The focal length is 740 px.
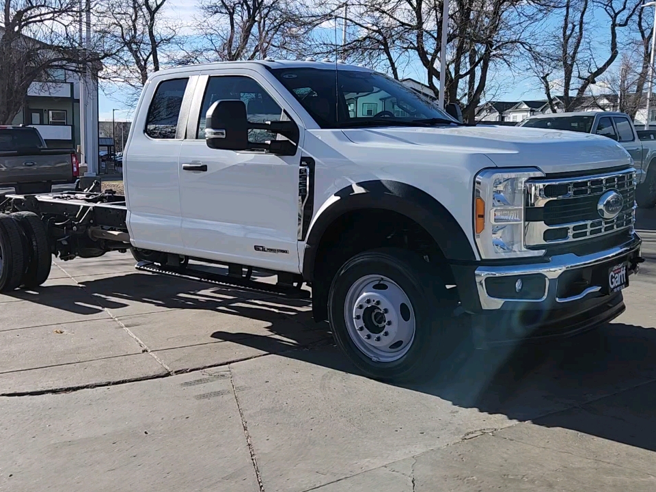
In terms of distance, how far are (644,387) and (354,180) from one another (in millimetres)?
2342

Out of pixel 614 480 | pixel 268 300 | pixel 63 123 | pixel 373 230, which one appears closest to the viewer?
pixel 614 480

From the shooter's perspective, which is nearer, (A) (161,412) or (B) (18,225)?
(A) (161,412)

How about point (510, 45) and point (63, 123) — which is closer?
point (510, 45)

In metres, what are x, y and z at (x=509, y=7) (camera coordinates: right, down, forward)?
(4.93, -6.50, 20.29)

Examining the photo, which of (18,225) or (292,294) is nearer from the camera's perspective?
(292,294)

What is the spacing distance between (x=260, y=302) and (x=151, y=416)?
322 cm

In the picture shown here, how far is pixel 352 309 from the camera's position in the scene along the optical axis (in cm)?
513

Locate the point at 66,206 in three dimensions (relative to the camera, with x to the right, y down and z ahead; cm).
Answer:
(-287, -43, 800)

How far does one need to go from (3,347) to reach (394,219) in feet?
11.1

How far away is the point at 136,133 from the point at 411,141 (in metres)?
2.85

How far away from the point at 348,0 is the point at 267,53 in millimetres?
2747

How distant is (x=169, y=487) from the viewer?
11.8ft

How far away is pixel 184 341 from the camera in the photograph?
20.1 feet

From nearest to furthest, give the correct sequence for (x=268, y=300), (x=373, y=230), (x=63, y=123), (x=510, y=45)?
(x=373, y=230)
(x=268, y=300)
(x=510, y=45)
(x=63, y=123)

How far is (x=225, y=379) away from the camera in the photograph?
17.0 feet

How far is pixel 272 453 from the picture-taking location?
3984mm

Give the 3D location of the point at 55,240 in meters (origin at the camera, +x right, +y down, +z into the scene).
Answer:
(-3.04, -0.06, 8.13)

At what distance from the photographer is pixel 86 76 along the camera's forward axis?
938 inches

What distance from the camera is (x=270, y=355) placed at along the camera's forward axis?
5.78m

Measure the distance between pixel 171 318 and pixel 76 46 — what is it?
686 inches

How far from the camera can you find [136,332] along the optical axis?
6.42 meters

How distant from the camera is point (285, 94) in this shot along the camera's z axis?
5.62m
